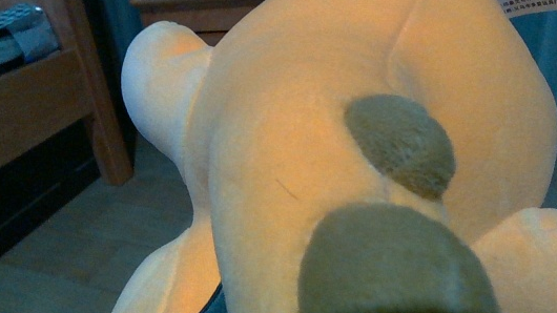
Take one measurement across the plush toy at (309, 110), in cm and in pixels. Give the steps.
Actual span ≈ 15.4 cm
Edge pixels: (129, 111), (555, 109)
Apparent span = √((555 − 129)² + (111 − 109)²) = 426 px
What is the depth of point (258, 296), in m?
0.064
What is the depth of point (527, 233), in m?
0.105
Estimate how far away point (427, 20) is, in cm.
11.8
